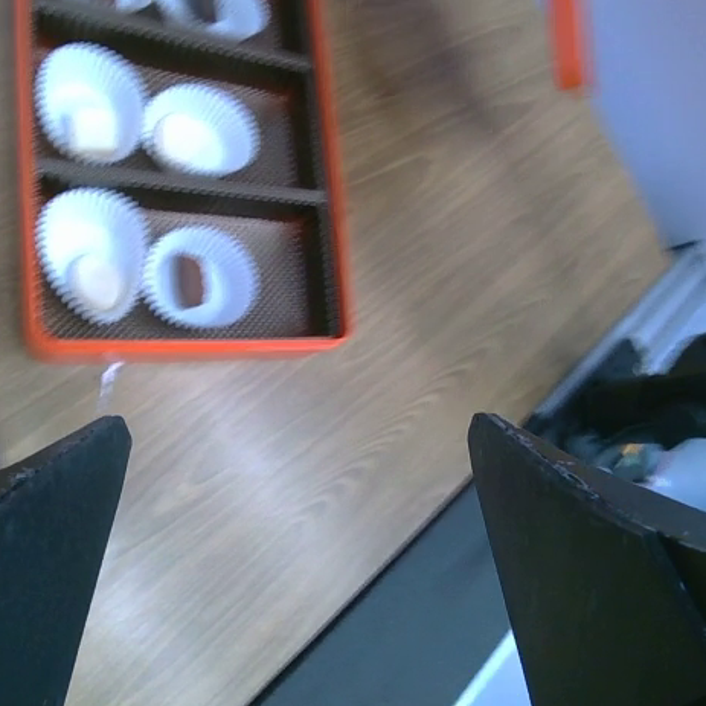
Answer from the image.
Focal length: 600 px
Suppose the small dark brown chocolate at (x=191, y=272) and a cup placed at the exact middle of the image trade positions. Which way does the small dark brown chocolate at (x=191, y=272) travel, right or left?
right
In the camera's view, shifting the gripper which way, right or left, would widen the sideways gap to the white paper cup at (x=231, y=282)?
right
